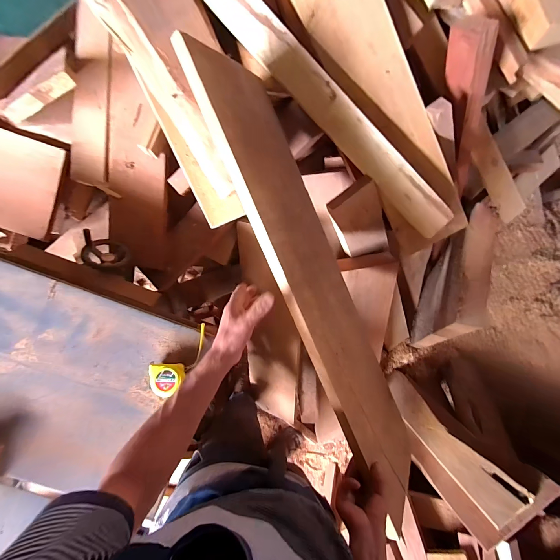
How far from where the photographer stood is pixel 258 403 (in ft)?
4.08

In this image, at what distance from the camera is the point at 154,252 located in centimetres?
82.5

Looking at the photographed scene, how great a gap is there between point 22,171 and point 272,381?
3.625 ft

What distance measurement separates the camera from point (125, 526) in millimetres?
284

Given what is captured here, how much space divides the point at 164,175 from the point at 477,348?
1507mm

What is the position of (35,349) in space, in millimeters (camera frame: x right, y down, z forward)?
(-510, 149, 608)

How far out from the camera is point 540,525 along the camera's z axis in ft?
2.80

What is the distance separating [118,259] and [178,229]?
18.0 centimetres

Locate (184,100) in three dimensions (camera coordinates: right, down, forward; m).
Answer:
(-0.211, -0.396, 0.684)

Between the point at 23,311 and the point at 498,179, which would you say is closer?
the point at 23,311

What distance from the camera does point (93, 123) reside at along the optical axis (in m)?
0.82

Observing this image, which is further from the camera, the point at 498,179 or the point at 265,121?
the point at 498,179

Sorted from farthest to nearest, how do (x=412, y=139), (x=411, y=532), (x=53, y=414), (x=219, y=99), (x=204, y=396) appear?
(x=411, y=532)
(x=412, y=139)
(x=53, y=414)
(x=219, y=99)
(x=204, y=396)

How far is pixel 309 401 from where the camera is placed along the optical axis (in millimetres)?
1196

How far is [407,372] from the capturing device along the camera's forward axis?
129.9 cm

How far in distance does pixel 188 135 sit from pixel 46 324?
52.0cm

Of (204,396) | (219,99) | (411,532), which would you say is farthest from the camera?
(411,532)

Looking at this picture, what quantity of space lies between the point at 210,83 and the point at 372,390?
2.298ft

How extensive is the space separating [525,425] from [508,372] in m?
0.25

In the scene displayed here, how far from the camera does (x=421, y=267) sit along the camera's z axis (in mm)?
1111

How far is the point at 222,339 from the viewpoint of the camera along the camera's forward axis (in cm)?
46.8

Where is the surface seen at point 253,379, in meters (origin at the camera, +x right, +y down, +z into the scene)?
(-0.109, 0.423, 1.175)
